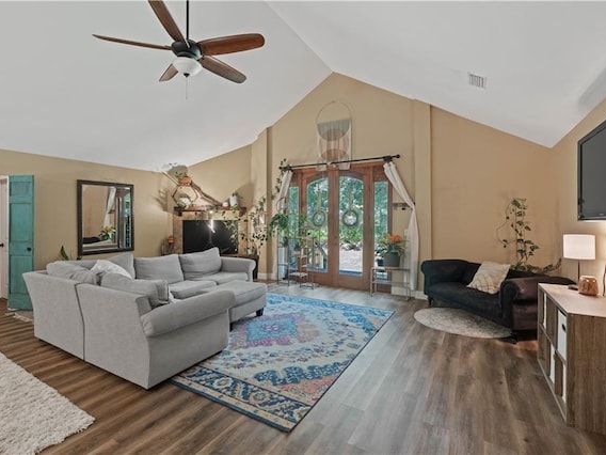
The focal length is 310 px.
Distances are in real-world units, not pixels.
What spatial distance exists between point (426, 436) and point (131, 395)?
6.96 feet

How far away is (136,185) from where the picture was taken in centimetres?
661

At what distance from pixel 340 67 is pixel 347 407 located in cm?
507

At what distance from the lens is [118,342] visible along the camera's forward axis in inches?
98.2

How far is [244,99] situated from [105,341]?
4.53 metres

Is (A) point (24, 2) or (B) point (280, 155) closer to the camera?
(A) point (24, 2)

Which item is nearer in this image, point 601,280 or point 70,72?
point 601,280

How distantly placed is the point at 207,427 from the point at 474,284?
3.70 meters

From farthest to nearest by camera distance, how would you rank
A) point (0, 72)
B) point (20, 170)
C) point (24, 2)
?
1. point (20, 170)
2. point (0, 72)
3. point (24, 2)

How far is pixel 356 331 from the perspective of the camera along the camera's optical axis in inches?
147

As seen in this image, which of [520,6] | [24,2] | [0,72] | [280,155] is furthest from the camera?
[280,155]

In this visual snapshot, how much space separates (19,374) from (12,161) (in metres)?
3.89

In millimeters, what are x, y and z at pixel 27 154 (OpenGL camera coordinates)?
(-4571, 1210, -4887)

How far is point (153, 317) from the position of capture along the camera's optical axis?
2277 mm

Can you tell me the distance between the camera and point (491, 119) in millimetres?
4435

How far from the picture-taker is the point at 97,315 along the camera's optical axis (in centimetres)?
261

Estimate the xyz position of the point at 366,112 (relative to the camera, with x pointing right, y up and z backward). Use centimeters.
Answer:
(118, 217, -592)

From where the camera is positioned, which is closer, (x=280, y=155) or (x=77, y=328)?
(x=77, y=328)

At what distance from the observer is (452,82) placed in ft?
12.0

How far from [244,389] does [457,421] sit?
153 centimetres

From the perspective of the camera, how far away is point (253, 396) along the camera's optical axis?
7.67 ft

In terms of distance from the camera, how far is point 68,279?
293cm

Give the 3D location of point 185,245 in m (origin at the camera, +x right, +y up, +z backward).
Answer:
(-2.80, -0.41, -7.16)
